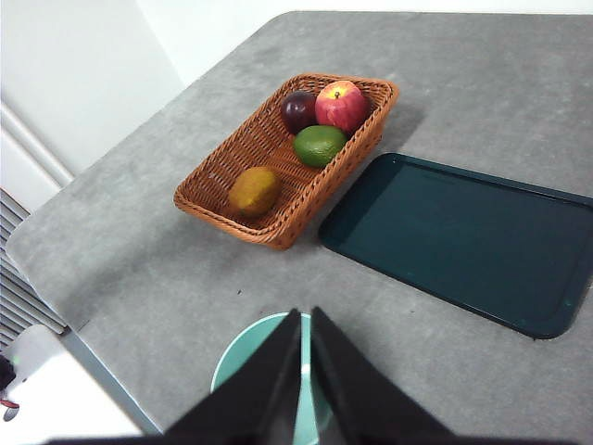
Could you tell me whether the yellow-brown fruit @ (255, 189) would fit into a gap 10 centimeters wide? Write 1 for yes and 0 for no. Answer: 1
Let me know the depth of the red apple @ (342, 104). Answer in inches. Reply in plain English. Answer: From the viewpoint of this photo, the red apple @ (342, 104) is 21.0 inches away.
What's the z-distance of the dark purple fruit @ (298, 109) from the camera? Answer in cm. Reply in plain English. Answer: Measured from the camera, the dark purple fruit @ (298, 109) is 57.3 centimeters away.
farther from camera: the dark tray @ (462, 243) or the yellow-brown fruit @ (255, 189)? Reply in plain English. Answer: Of the two, the dark tray @ (462, 243) and the yellow-brown fruit @ (255, 189), the farther is the yellow-brown fruit.
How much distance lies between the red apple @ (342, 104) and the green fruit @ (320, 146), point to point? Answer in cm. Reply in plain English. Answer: Straight-line distance, the red apple @ (342, 104) to the green fruit @ (320, 146): 6.5 centimeters.
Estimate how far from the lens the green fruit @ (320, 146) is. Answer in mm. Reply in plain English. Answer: The z-distance from the camera to the green fruit @ (320, 146) is 520 millimeters.
